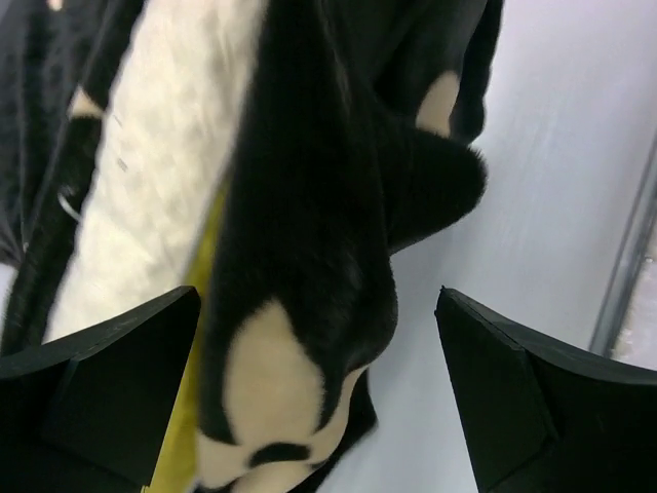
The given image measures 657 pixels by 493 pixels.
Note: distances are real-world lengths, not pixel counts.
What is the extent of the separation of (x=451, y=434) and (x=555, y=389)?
0.348 m

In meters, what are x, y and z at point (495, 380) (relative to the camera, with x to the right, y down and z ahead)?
(0.041, 0.032, 0.096)

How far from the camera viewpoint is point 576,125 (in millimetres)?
367

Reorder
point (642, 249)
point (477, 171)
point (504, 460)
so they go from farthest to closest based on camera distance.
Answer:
point (642, 249) → point (477, 171) → point (504, 460)

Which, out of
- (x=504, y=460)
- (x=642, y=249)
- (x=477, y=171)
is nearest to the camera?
(x=504, y=460)

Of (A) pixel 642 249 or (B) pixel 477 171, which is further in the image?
(A) pixel 642 249

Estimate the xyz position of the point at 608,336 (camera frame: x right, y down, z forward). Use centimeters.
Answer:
(25.0, 7.7, 34.9)

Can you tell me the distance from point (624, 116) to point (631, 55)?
0.186 ft

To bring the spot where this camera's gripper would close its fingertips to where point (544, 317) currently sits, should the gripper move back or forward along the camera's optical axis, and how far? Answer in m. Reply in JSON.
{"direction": "forward", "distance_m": 0.212}

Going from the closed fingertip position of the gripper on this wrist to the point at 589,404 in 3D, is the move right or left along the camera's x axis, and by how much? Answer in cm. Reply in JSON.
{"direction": "right", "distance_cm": 4.7}

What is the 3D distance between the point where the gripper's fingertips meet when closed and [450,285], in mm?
265

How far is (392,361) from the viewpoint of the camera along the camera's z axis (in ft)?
1.284

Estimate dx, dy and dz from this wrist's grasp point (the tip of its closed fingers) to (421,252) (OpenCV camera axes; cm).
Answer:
(9.8, -1.4, 24.2)

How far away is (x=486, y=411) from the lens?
0.335 ft

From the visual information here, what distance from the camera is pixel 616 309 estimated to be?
13.73 inches

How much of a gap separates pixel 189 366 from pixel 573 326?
348 millimetres

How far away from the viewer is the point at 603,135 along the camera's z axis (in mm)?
361

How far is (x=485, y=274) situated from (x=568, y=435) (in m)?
0.328

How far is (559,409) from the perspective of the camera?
2.71 inches

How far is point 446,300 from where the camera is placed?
13.6 cm

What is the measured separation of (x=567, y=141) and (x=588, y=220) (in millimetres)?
76

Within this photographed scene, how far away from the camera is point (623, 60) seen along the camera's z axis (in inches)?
14.23

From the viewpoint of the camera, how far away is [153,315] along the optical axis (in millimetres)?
116

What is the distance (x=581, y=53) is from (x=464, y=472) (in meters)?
0.409

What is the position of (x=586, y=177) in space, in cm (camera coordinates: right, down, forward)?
(23.8, -6.6, 36.1)

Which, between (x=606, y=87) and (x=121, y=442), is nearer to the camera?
(x=121, y=442)

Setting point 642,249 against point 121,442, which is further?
point 642,249
